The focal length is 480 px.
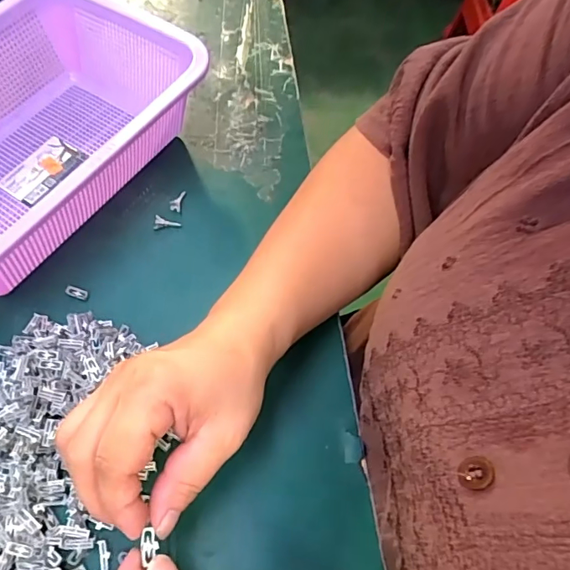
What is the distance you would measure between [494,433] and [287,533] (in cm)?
13.9

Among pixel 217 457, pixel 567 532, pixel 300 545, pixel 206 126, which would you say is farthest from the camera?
pixel 206 126

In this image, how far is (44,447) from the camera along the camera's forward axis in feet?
0.86

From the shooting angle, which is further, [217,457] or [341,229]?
[341,229]

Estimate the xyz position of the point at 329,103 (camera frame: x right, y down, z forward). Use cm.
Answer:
(12.8, -58.9, 165.0)

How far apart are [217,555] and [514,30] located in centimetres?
31.4

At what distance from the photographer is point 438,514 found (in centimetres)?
19.9

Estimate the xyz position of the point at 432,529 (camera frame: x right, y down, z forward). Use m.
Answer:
(0.059, 0.101, 0.201)

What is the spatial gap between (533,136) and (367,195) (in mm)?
109

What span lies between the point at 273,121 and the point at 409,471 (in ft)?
1.06

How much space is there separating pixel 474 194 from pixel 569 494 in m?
0.13

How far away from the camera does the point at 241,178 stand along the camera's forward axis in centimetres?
40.3

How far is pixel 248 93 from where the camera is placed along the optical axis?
45.1 cm

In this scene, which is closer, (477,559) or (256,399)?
(477,559)

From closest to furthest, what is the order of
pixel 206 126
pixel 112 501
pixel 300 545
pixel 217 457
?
1. pixel 112 501
2. pixel 217 457
3. pixel 300 545
4. pixel 206 126

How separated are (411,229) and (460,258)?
9.9 centimetres

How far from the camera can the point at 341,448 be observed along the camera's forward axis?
0.30 meters

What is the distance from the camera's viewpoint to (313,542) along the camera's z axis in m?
0.27

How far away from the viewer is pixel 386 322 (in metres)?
0.26

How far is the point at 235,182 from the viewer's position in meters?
0.40

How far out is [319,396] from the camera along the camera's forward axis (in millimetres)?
313

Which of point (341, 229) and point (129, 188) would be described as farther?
point (129, 188)

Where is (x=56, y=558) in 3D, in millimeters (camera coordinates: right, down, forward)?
(-127, 152, 239)
